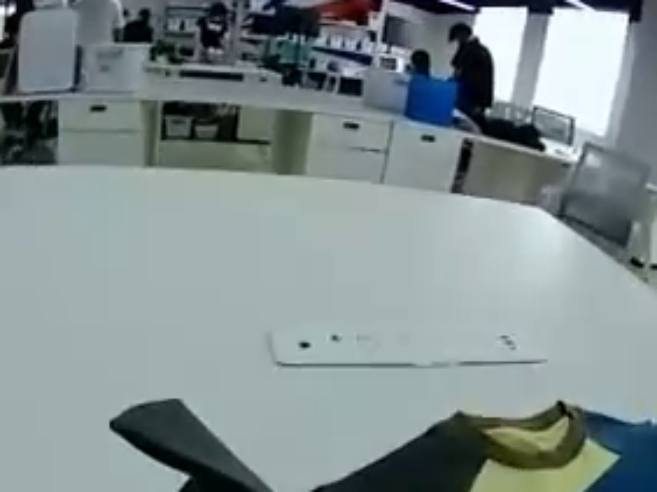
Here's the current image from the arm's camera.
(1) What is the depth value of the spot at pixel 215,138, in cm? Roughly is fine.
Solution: Looks like 478cm.
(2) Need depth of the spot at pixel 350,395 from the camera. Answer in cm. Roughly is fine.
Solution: Approximately 38cm.
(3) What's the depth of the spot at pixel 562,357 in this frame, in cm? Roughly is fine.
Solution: Somewhere near 50cm.
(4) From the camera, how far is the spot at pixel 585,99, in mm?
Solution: 5132mm from the camera.
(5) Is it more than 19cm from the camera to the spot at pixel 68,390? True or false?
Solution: True
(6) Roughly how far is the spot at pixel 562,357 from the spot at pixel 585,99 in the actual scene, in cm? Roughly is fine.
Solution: It comes to 576cm.
